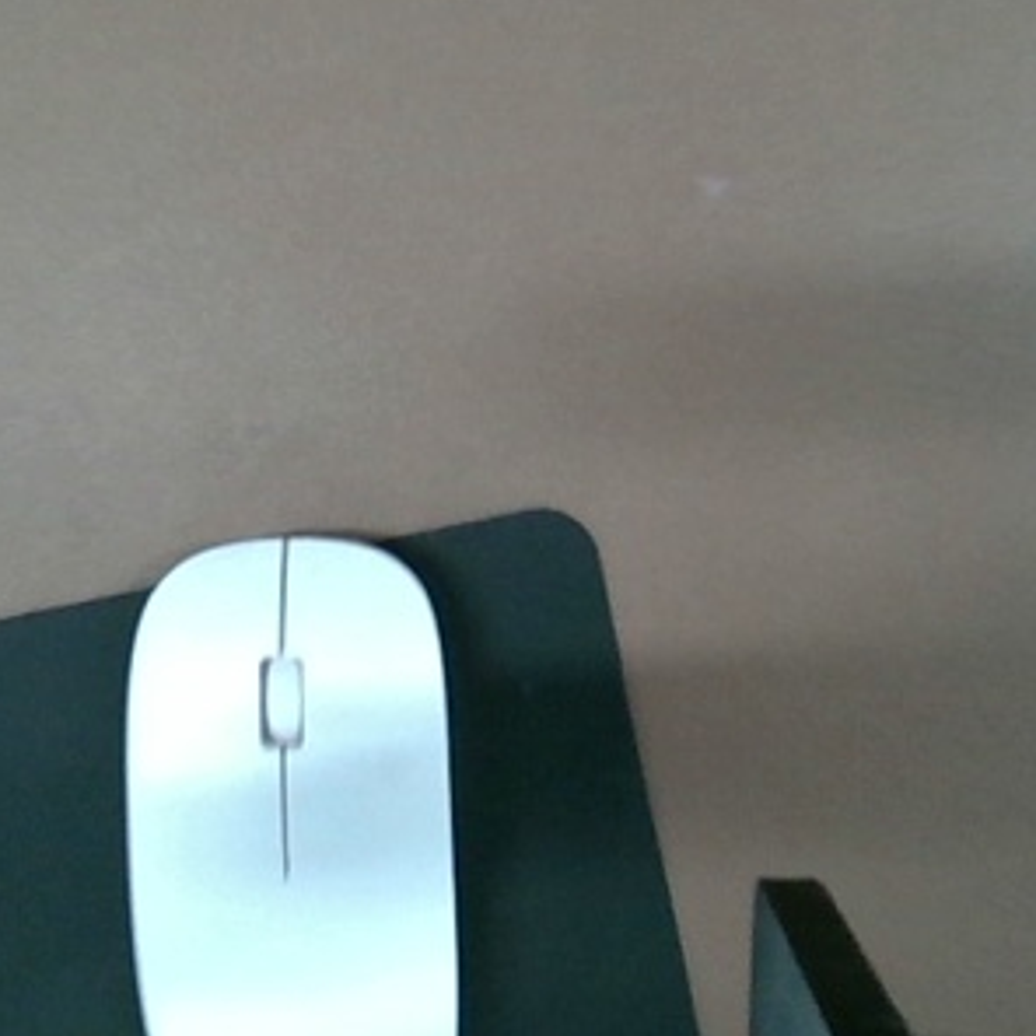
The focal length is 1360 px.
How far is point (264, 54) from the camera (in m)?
0.255
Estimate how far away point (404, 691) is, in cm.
23.5
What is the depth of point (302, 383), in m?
0.258
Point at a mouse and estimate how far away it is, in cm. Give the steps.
Position in the image: (292, 862)
Edges: (126, 847), (448, 834)
Apparent span = √((448 − 126)² + (847 − 834)²) = 322 px
Actual span ≈ 5.6 cm
Depth = focal length × actual span ÷ apparent span = 1360 × 5.6 ÷ 322 = 23.7 cm
